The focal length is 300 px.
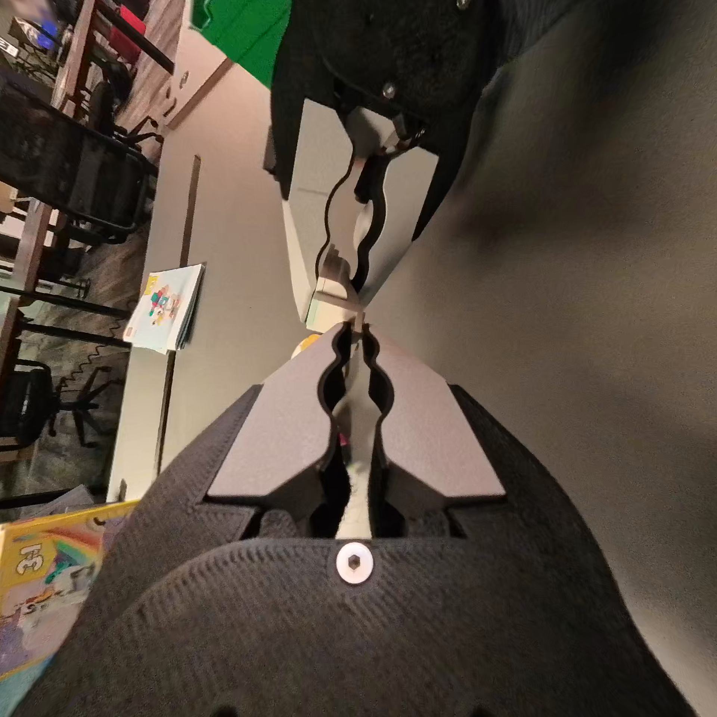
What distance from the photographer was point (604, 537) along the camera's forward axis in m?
0.14

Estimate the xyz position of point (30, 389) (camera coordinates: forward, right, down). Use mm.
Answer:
(2104, -2295, 218)

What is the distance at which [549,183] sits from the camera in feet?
0.60

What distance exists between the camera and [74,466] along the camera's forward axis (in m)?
2.71

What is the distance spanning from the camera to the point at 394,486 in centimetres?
7.1

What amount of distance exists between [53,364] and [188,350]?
500.4cm

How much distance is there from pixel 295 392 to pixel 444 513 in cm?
5.3

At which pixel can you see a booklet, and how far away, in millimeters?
(167, 306), 448 millimeters

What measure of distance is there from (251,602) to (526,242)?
0.705 feet

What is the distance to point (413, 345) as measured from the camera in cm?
22.1

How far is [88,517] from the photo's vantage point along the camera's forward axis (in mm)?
296

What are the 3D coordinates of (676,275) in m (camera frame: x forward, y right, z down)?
(0.145, 0.153, -0.040)

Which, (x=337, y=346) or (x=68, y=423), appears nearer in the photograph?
(x=337, y=346)

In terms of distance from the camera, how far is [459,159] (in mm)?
151

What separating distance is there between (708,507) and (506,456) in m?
0.13

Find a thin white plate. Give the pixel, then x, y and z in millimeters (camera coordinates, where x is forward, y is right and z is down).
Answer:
[338,308], at (148, -10, -25)

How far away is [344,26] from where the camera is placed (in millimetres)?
118

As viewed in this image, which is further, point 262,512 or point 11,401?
point 11,401

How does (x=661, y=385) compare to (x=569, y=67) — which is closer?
(x=661, y=385)
